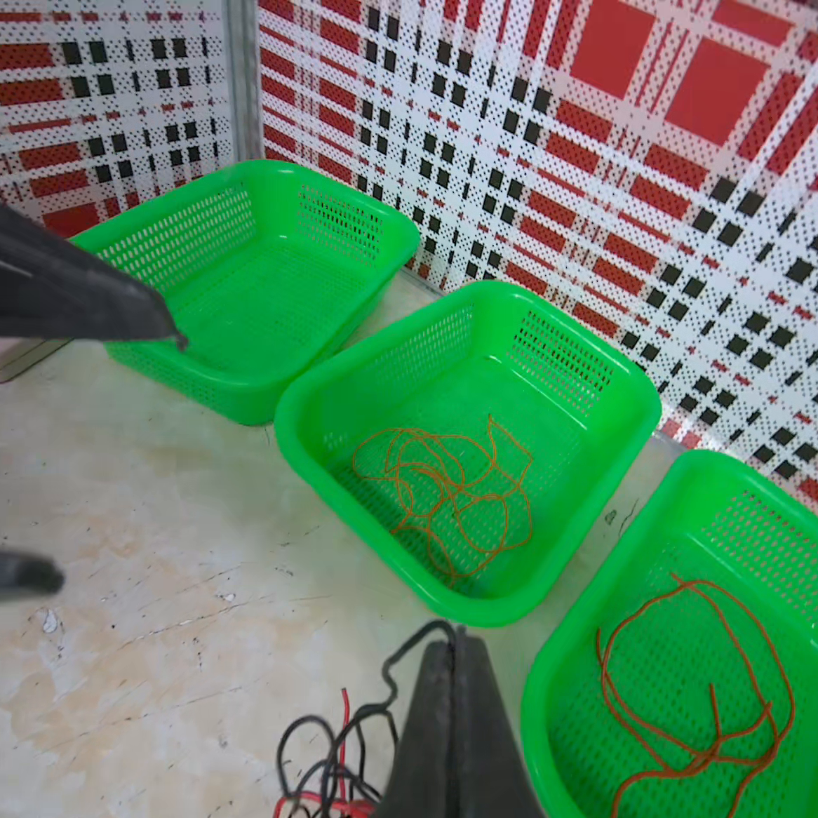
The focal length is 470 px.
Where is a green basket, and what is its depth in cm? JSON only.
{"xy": [270, 255], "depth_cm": 67.2}
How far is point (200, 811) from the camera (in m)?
0.299
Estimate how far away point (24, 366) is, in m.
0.460
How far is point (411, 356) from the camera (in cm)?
52.9
